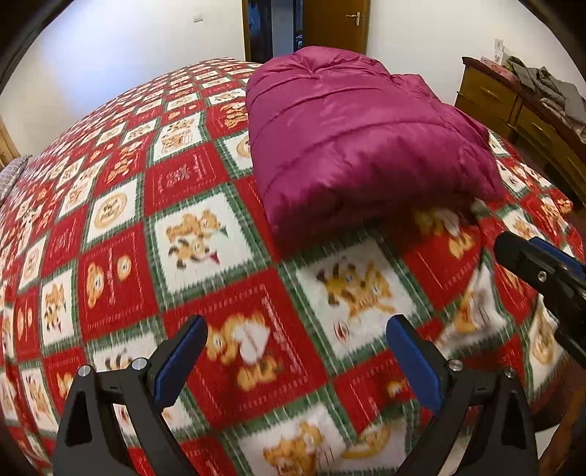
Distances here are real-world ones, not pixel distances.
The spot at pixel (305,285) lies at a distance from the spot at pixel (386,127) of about 0.12 meters.
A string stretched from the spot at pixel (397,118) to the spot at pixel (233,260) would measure 0.15 meters.
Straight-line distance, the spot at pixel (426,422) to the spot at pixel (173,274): 0.20 meters.
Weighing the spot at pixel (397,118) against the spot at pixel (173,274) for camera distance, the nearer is the spot at pixel (397,118).
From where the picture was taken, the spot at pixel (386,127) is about 0.12 meters away.
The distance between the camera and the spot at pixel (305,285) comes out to 0.15 meters.
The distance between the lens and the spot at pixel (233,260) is 0.16 meters.
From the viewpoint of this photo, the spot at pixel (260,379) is 0.11 meters away.
